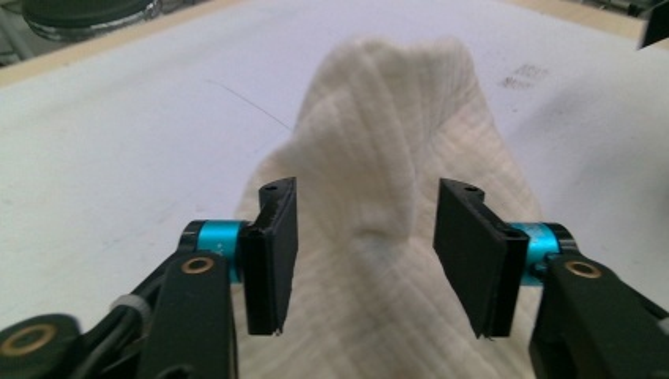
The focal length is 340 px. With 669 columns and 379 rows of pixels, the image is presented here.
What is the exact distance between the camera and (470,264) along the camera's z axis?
3.14 inches

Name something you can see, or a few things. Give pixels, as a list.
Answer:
- cloth (385, 101)

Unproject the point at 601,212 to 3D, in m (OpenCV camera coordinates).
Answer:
(0.152, 0.013, 0.193)

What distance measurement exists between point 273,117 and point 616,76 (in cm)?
28.7

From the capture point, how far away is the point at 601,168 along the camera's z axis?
21.7 cm

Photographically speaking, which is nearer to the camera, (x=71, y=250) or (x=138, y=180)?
(x=71, y=250)

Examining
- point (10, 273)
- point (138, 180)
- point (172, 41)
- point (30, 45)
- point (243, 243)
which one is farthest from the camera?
point (30, 45)

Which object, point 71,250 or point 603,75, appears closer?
point 71,250

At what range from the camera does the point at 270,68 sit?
291mm

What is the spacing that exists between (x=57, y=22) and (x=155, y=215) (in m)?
0.944

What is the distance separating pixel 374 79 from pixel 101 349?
0.361 feet

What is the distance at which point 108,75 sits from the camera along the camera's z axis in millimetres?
284

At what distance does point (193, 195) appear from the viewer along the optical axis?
19.9cm

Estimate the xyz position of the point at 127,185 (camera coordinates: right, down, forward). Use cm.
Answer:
(-12.4, -0.2, 20.4)

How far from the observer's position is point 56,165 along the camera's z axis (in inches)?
8.44

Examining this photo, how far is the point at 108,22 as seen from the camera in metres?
0.853

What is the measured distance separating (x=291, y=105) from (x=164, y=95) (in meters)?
0.100

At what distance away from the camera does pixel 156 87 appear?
0.272 m
